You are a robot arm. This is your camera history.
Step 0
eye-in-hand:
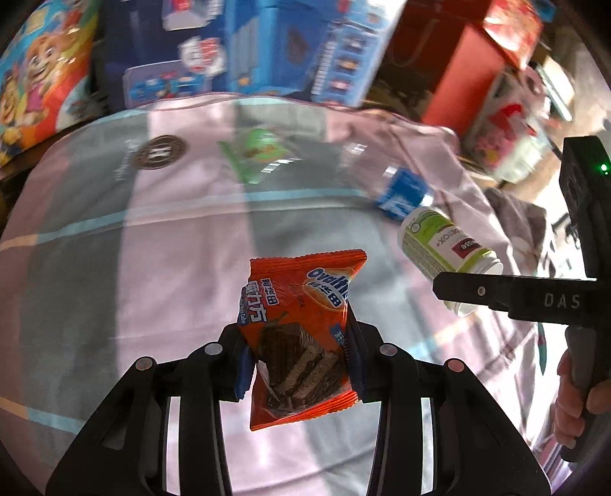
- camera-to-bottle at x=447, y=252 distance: 5.8 inches
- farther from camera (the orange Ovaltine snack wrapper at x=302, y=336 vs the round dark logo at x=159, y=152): the round dark logo
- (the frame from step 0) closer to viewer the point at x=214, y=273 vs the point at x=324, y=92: the point at x=214, y=273
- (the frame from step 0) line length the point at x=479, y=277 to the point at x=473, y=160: 25.4 inches
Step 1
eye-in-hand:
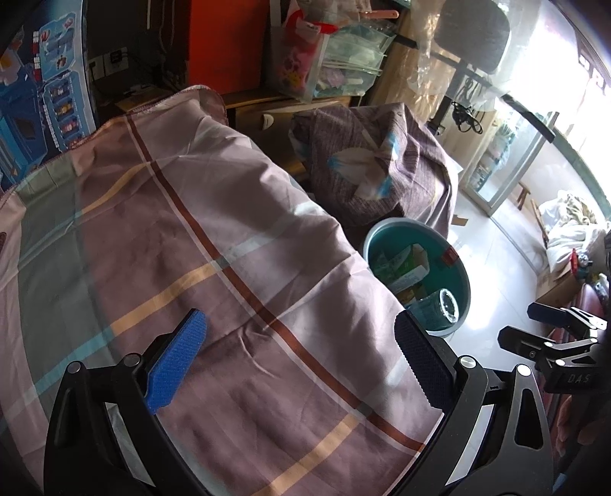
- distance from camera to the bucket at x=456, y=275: 15.2 inches
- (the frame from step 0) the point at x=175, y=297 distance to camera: 6.8 inches
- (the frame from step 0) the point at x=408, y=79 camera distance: 18.2 inches
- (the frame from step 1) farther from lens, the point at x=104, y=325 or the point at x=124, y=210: the point at x=124, y=210
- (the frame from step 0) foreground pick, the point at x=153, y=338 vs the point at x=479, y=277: the point at x=479, y=277
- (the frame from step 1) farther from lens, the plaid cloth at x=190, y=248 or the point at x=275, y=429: the plaid cloth at x=190, y=248
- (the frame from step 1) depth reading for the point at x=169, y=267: 8.7 inches
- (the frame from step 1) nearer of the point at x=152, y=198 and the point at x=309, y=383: the point at x=309, y=383
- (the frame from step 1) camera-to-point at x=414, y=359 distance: 3.4 inches
